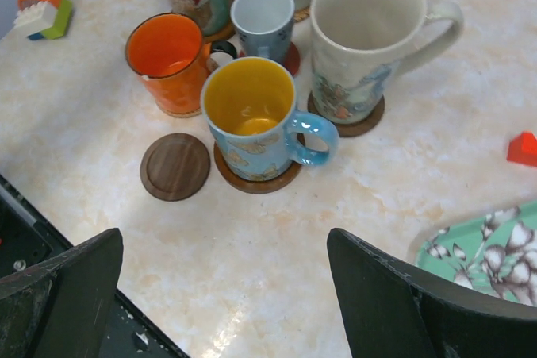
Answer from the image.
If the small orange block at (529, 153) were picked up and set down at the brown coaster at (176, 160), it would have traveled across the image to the left.
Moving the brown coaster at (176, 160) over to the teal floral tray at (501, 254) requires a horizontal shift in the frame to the right.
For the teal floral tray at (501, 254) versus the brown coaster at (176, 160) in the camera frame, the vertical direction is down.
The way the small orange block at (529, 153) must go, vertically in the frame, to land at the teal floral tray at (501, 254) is down.
